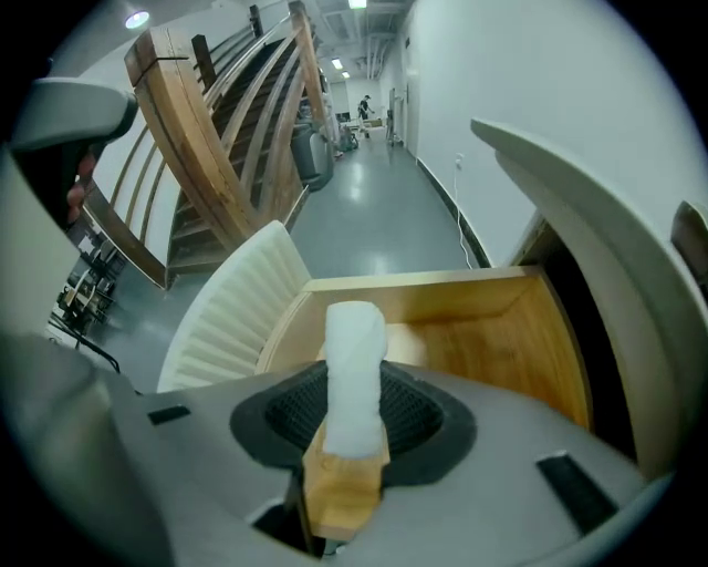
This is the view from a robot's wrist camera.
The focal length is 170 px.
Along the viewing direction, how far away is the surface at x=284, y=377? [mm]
78
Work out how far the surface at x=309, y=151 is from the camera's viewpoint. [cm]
136.6
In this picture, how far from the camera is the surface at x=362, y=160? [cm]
220.0
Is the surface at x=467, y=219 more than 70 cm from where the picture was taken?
yep
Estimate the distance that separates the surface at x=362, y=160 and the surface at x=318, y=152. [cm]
102.9
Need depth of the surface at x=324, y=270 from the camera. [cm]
102.7
